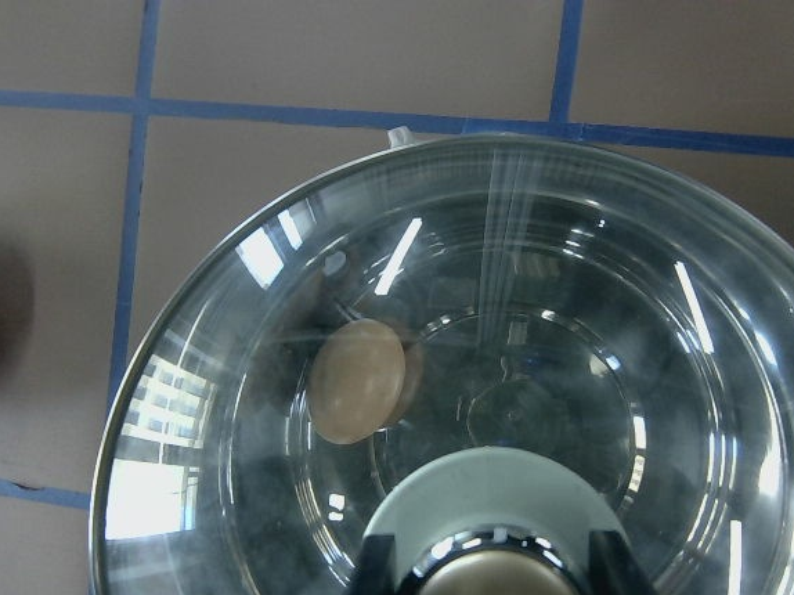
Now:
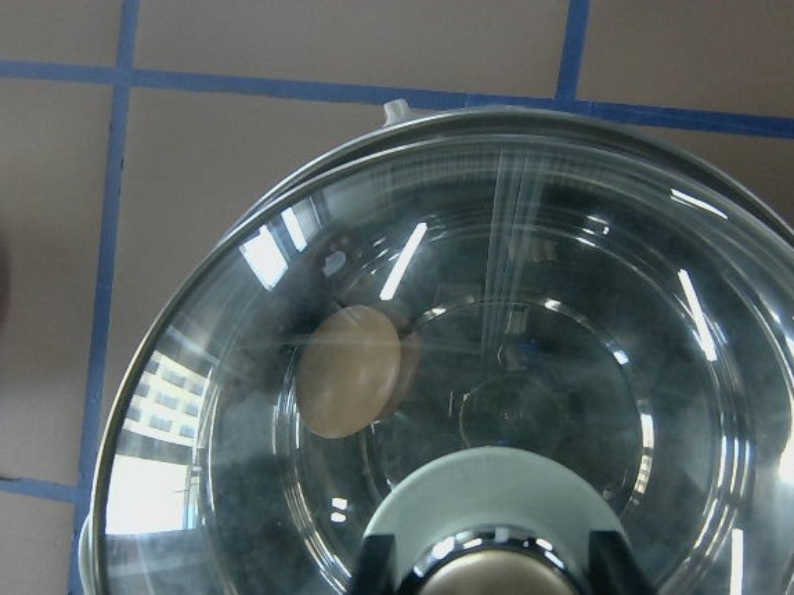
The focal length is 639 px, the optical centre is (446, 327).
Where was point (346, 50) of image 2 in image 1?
[351, 78]
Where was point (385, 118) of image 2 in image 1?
[388, 143]
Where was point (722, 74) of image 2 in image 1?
[705, 95]
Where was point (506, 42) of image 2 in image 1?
[502, 69]
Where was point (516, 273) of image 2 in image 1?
[513, 284]
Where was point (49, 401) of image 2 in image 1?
[71, 414]
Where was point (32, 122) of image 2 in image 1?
[56, 149]
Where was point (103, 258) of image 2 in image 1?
[122, 276]
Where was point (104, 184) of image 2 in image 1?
[124, 207]
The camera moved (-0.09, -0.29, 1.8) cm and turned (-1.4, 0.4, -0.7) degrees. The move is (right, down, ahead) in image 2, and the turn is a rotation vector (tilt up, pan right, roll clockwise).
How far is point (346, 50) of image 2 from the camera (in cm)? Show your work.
Match in image 1: (351, 78)
Lens distortion: small
With the camera's turn undone = (351, 78) rotated by (1.4, -0.4, 0.7) degrees = (349, 58)
Shift in y = 58 - 50 = 8 px, too small to triangulate
Depth ≈ 33.8 cm
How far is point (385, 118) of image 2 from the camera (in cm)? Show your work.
Match in image 1: (388, 143)
Lens distortion: small
With the camera's turn undone = (388, 143) rotated by (1.4, -0.4, 0.7) degrees = (385, 125)
Shift in y = 125 - 118 = 7 px, too small to triangulate
Depth ≈ 33.6 cm
